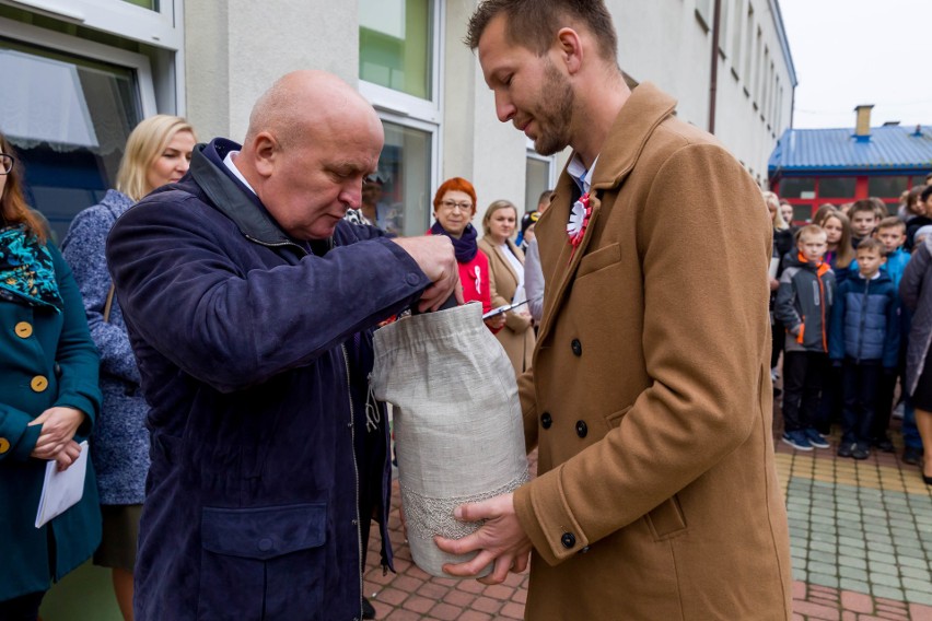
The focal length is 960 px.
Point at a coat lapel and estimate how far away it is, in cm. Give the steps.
Pixel: (602, 183)
Endpoints: (538, 342), (654, 86)
Span in pixels = √((654 - 538)² + (342 - 86)²) = 281 px
Actual span ≈ 50.2 cm
Depth = focal length × actual span / span in pixels = 960 × 50.2 / 281 = 171.5 cm
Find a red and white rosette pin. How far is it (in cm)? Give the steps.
Pixel: (579, 221)
Endpoints: (570, 258), (585, 192)
Span in pixels = √((585 - 570)² + (258 - 192)²) = 68 px
Actual span ≈ 12.4 cm
Depth = focal length × actual span / span in pixels = 960 × 12.4 / 68 = 175.1 cm
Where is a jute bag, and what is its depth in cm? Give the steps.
Pixel: (447, 423)
Endpoints: (443, 312), (450, 576)
Span in pixels = √((450 - 443)² + (576 - 312)²) = 264 px
Actual span ≈ 45.9 cm
Depth = focal length × actual span / span in pixels = 960 × 45.9 / 264 = 166.9 cm
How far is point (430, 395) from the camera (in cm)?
166.2
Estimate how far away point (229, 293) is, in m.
1.458
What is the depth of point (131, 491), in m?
2.636
